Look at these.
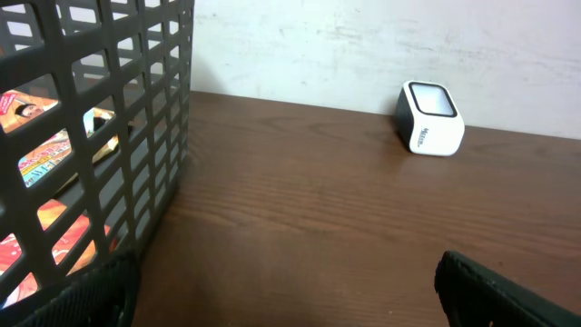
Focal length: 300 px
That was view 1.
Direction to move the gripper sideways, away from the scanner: left.
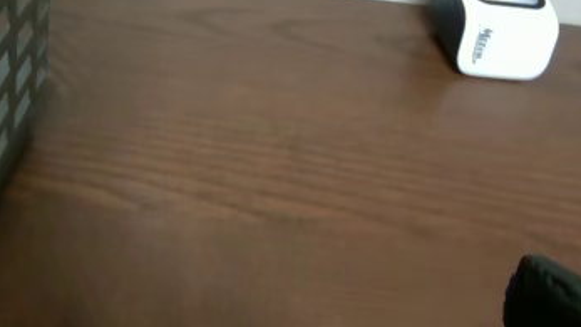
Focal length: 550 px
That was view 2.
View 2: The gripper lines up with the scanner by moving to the right.
